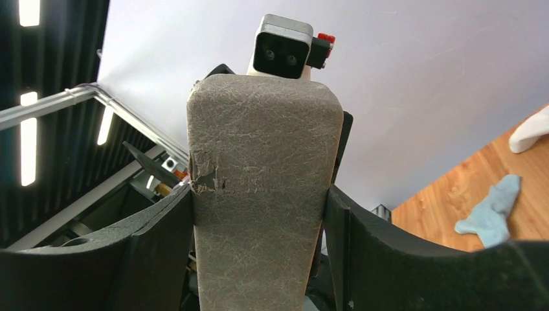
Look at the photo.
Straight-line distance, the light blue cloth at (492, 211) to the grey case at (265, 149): 47 centimeters.
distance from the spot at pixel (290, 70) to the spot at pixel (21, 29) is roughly 301 centimeters
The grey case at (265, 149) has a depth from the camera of 12 centimeters.
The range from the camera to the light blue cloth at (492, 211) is 43 centimeters.
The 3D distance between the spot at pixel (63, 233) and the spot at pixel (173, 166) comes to 393 centimeters.
